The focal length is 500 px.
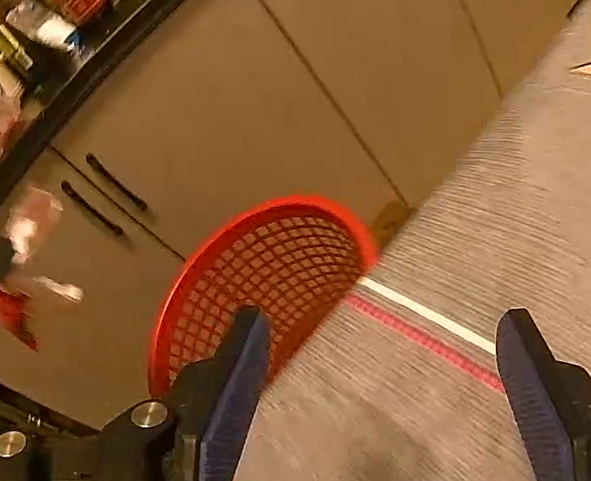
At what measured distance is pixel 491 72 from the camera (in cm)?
109.4

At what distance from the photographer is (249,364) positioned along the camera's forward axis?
10.4cm

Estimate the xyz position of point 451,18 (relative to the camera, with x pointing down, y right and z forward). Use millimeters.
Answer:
(-475, 325, 958)

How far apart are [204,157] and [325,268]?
0.426 m

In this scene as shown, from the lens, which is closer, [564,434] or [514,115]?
[564,434]

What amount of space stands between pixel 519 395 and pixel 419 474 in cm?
8.3

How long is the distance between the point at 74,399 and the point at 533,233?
2.916ft

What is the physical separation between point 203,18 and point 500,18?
2.431 feet

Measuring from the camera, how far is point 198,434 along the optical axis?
8.0 centimetres

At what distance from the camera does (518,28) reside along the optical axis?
1089 millimetres

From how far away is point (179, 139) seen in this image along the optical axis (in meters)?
0.767

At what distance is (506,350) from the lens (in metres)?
0.107

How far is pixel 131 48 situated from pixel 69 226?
0.282 metres

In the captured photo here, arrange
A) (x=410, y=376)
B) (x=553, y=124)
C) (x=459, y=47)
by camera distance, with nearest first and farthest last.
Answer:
1. (x=410, y=376)
2. (x=553, y=124)
3. (x=459, y=47)

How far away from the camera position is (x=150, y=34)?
67.3 centimetres

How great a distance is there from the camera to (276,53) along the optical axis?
0.794 m

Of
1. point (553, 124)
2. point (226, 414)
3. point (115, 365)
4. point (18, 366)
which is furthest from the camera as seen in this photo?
point (115, 365)

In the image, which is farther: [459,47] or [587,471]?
[459,47]

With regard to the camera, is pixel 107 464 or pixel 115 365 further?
pixel 115 365

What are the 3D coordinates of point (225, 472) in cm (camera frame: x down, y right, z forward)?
(4.2, -1.4, 8.3)

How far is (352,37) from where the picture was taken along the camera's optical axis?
856mm

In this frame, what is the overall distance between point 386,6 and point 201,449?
93.6 centimetres

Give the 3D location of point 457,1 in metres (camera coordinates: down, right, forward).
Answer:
(-0.516, 0.339, 0.950)
